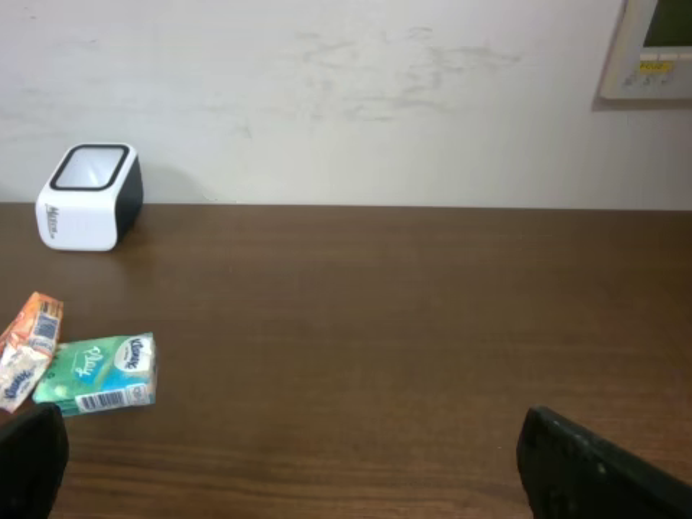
<question>How long would the packet near (100,379) be if I held it up to a ruler?</question>
<answer>Approx. 7.5 cm</answer>
<question>How far off is the packet near (100,379) from whoever took this picture?</question>
<answer>Approx. 31.1 cm</answer>
